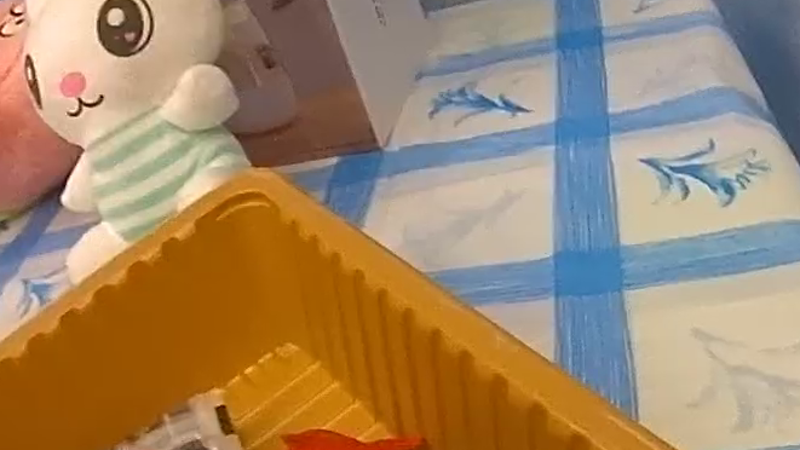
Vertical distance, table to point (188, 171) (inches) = 2.2
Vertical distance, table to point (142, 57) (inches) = 4.4
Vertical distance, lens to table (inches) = 9.1
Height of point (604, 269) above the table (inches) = 0.0
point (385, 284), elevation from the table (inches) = 2.5
